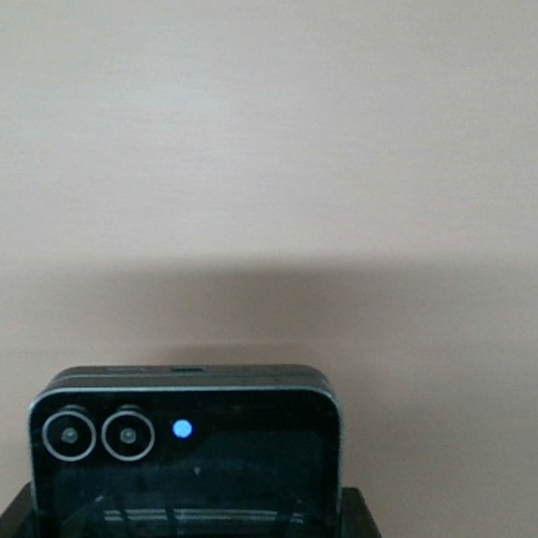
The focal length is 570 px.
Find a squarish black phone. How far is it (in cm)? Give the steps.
Pixel: (186, 482)
Edge pixels: (34, 501), (338, 501)
Size in the image = 338 - 34 = 304 px
Physical size ≈ 6.9 cm
Distance from the camera = focal length · physical size / size in the image = 570 · 6.9 / 304 = 12.9 cm
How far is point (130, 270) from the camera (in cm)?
20.5
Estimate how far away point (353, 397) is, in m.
0.211
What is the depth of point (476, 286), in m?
0.204
